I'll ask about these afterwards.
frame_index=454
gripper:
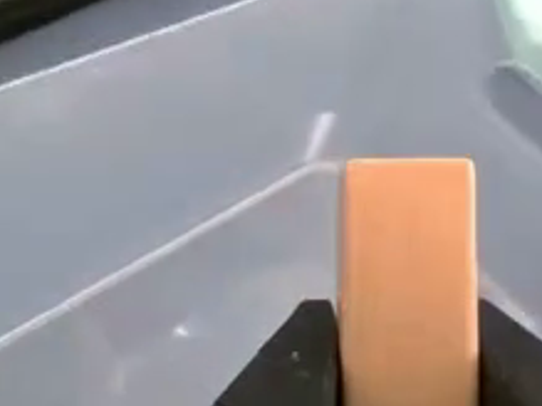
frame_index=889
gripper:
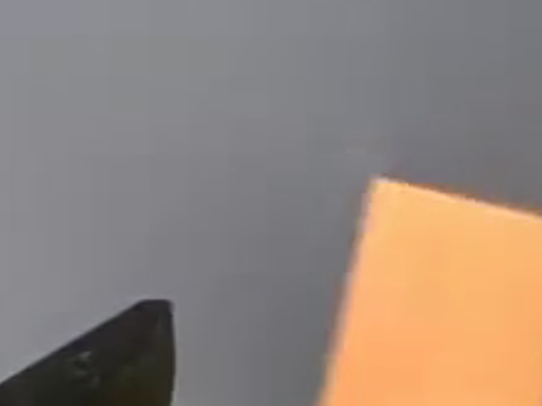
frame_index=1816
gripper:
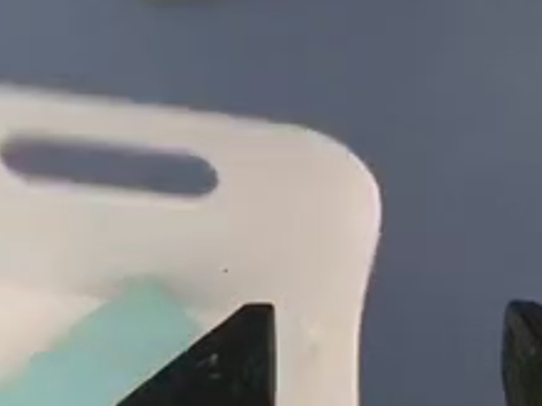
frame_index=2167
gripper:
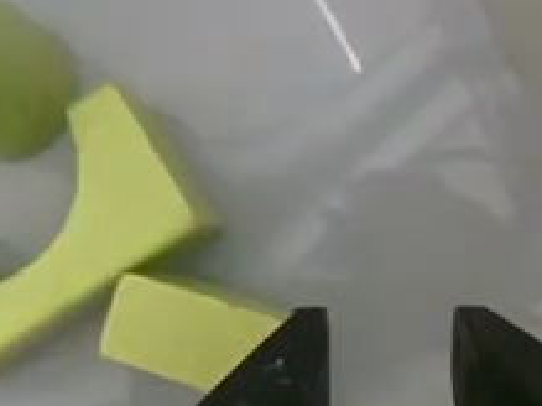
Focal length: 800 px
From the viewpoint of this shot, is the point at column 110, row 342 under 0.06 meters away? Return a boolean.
False

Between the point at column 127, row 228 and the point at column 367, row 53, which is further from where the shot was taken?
The point at column 367, row 53.

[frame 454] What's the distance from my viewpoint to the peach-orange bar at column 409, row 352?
0.085 meters.

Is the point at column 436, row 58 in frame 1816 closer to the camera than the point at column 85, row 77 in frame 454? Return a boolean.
False

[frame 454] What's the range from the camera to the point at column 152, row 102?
0.214 meters.

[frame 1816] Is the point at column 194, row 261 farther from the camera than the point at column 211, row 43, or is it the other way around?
The point at column 211, row 43.

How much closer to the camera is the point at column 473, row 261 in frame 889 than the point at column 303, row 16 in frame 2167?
0.054 meters.

